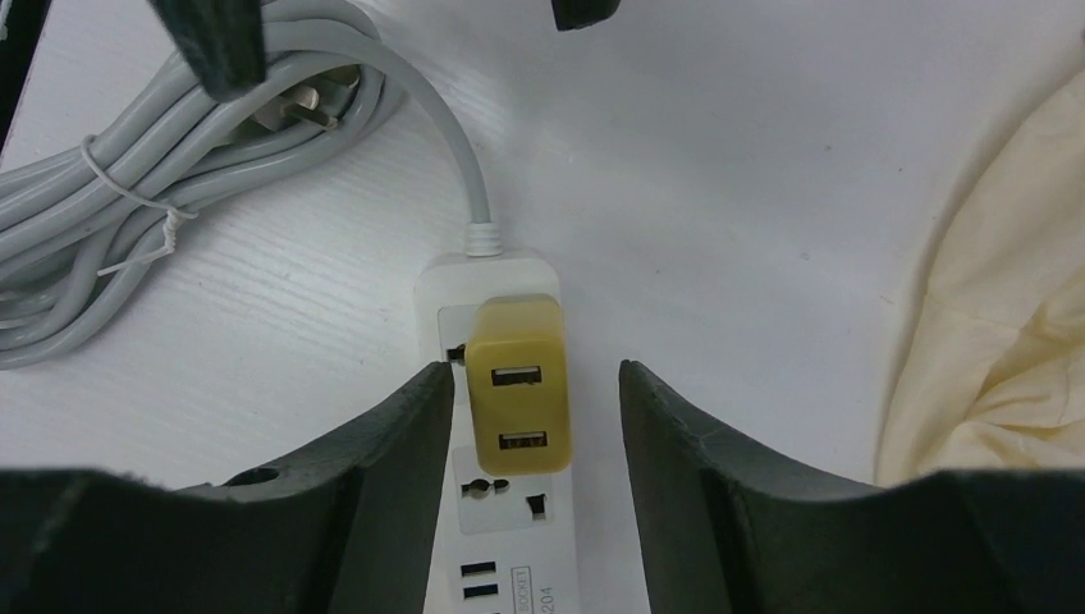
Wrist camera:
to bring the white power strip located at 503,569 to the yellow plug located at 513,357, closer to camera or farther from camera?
Closer.
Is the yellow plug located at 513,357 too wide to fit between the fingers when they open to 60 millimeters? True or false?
False.
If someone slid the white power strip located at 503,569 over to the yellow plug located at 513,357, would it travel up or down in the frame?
Up.
